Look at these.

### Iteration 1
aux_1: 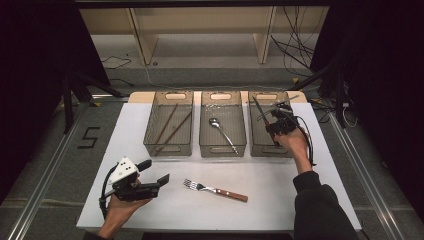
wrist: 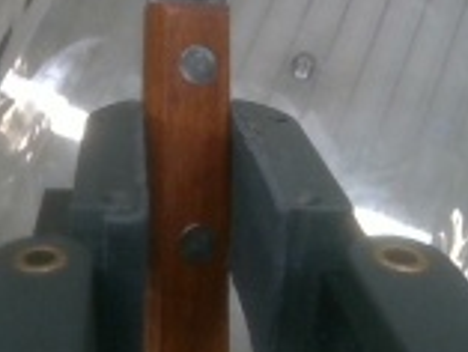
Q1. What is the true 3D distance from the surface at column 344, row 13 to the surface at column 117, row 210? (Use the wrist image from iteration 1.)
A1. 14.3 cm

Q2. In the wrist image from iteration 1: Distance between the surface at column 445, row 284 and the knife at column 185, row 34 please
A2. 4.2 cm


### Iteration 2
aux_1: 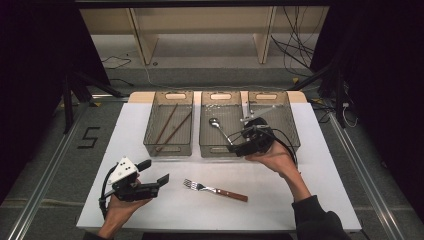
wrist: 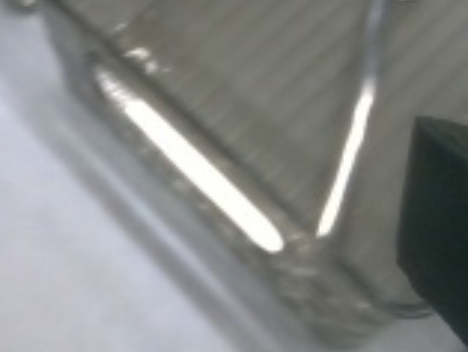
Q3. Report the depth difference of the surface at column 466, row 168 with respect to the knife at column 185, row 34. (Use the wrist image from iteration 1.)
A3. 10.5 cm

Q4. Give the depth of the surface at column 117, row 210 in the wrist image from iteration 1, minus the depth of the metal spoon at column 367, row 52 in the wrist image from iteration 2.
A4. -20.2 cm

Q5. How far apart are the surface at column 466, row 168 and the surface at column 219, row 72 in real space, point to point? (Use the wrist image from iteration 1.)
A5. 12.2 cm

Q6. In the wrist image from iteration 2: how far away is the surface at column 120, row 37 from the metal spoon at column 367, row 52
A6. 10.1 cm

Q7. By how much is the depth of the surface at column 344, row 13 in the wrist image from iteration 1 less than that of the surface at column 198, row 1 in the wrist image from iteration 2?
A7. 8.1 cm

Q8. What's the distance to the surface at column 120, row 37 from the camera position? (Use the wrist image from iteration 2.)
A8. 26.7 cm

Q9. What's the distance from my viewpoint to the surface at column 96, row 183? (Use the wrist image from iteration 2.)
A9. 24.4 cm

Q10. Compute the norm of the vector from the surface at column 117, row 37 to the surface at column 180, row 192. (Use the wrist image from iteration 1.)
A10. 10.8 cm

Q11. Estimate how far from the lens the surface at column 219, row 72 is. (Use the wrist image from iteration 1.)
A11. 8.5 cm

